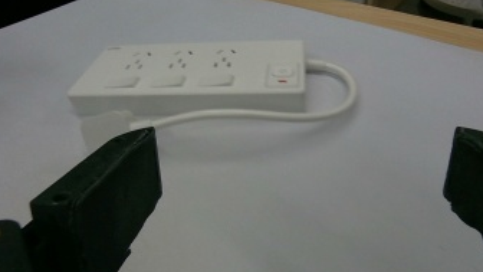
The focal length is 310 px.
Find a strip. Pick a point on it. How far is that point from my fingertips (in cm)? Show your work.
Where the fingertips would meet: at (298, 136), depth ≈ 11.2 cm
Strip: at (191, 75), depth ≈ 28.1 cm
Ahead = object depth - fingertip depth = 28.1 - 11.2 = 16.9 cm
Right of the fingertips ≈ -8.3 cm
Down from the fingertips ≈ -4.4 cm
Total distance = √(ahead² + right² + down²) = √(16.9² + (-8.3)² + (-4.4)²) = 19.3 cm
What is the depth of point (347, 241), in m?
0.18
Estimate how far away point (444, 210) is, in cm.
19.4
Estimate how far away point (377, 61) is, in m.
0.32
